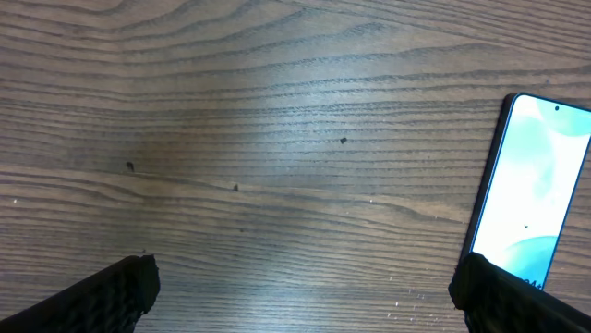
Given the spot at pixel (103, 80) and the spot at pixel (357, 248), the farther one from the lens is the spot at pixel (357, 248).
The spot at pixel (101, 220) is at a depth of 19cm.
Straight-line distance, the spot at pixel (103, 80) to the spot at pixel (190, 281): 14cm.
